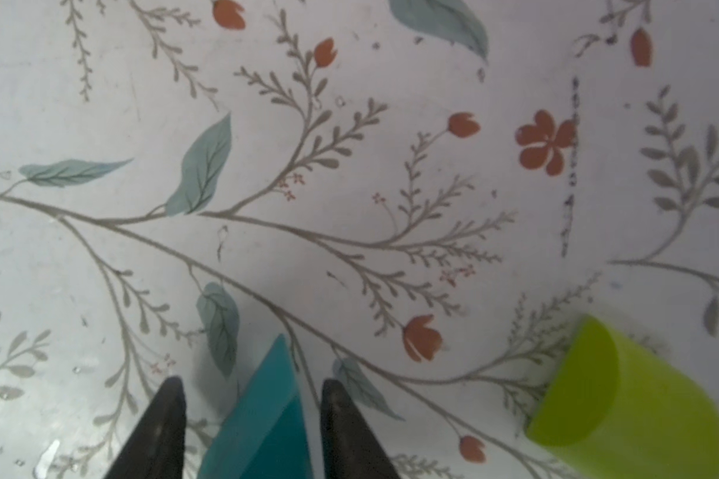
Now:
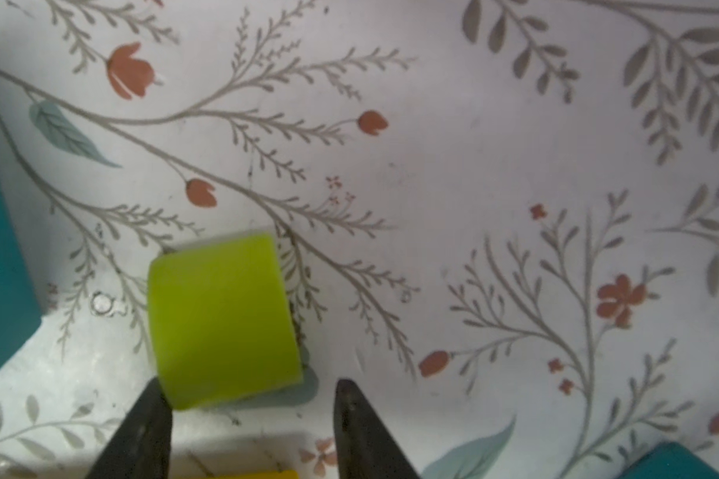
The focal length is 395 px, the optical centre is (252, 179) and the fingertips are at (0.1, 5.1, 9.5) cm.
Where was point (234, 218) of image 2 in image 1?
[500, 474]
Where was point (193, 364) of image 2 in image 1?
out of view
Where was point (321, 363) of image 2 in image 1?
out of view
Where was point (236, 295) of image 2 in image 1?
out of view
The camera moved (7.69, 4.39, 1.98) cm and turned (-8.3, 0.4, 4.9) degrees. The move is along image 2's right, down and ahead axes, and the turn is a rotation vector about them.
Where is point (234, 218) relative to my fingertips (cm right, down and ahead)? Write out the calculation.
Match in image 1: (500, 474)
Lens distortion: small
With the camera's turn undone = (500, 474) rotated by (8.3, -0.4, -4.9) degrees = (495, 373)
Shift in x = 495 - 234 = 261 px
Pixels from centre = 495 - 252 = 243 px
Depth = (focal length · move right - pixels from centre · move ahead) / shift = (395 · 7.69 - 243 · 1.98) / 261 = (3037.55 - 481.14) / 261 = 2556.41 / 261 = 9.8 cm
Right of the camera = (x - centre x) · depth / focal length = (234 - 252) · 9.8 / 395 = -0.4 cm
Down from the camera = (y - centre y) · depth / focal length = (218 - 179) · 9.8 / 395 = 1.0 cm
Offset = (right, down, depth) - fingertips = (-0.4, 1.0, 9.8) - (0.1, 5.1, 9.5) = (-0.5, -4.1, 0.3) cm
Between the fingers? no
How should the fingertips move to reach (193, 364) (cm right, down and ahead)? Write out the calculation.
Match in image 1: out of view, so can't triangulate
Depth by eye ≈ 8.5 cm
Right of the camera ≈ -1.3 cm
Down from the camera ≈ 3.7 cm
Offset = (right, down, depth) - fingertips = (-1.3, 3.7, 8.5) - (0.1, 5.1, 9.5) = (-1.4, -1.4, -1.0) cm
Between the fingers? maybe
